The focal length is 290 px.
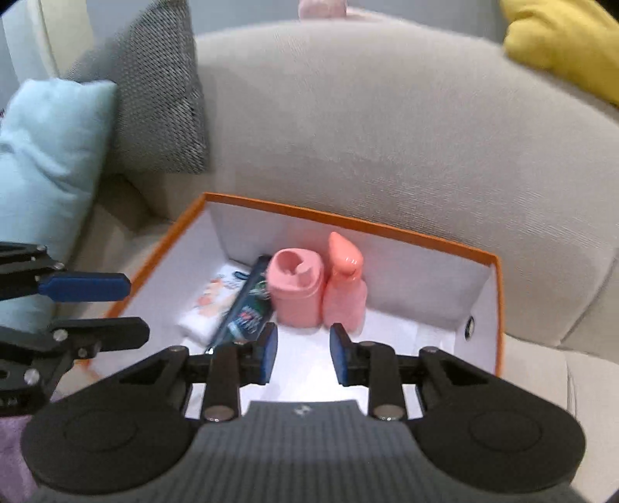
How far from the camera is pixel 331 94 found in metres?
0.268

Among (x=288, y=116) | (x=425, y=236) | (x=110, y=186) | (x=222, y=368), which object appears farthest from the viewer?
(x=110, y=186)

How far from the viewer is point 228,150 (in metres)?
0.341

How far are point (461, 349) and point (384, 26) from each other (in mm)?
339

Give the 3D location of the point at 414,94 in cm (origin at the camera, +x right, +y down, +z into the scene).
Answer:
(10.3, -16.4, 23.8)

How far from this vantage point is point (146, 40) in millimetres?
220

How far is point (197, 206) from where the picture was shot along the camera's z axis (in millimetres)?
290

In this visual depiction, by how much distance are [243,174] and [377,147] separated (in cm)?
16.8

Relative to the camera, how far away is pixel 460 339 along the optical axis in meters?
0.260

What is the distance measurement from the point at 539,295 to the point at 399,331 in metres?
0.177

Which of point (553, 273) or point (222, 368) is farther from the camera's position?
point (553, 273)

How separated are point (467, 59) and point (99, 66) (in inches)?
17.76

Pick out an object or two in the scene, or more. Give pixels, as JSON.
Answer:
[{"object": "pale blue cushion", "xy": [42, 174]}]

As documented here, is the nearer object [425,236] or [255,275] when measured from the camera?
[425,236]

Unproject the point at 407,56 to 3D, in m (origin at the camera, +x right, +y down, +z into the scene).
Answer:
(0.099, -0.208, 0.229)

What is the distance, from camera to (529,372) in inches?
10.00

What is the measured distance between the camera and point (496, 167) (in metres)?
0.230

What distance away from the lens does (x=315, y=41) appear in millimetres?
256
